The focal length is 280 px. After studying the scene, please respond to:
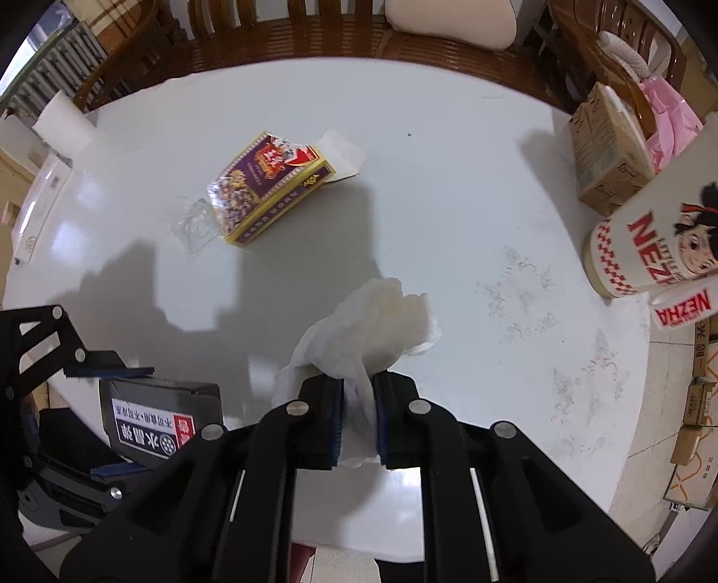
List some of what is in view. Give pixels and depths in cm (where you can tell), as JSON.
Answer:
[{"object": "tall paper cup", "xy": [652, 242]}, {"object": "crumpled white tissue", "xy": [372, 323], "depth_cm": 10.6}, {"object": "clear plastic wrapper", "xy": [192, 224]}]

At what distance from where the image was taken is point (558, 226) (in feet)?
0.617

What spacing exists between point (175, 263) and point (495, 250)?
0.828ft

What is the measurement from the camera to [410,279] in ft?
0.602

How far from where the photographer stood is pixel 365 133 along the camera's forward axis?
8.33 inches

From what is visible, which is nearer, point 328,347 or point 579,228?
point 328,347

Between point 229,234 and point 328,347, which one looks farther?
point 229,234

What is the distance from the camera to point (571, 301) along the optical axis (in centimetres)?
17.5

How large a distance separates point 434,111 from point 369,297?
0.705 feet

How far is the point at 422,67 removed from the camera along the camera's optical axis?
23.5 centimetres

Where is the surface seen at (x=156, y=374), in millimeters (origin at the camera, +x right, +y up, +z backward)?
(-165, -68, -174)

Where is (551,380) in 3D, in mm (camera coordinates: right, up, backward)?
(144, -67, -164)

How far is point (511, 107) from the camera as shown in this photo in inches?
8.62

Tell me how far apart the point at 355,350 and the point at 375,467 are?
11.3 cm

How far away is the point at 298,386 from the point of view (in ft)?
0.359

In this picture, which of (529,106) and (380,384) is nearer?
(380,384)

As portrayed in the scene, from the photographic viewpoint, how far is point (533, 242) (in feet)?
0.610

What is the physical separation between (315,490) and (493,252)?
21.3 centimetres
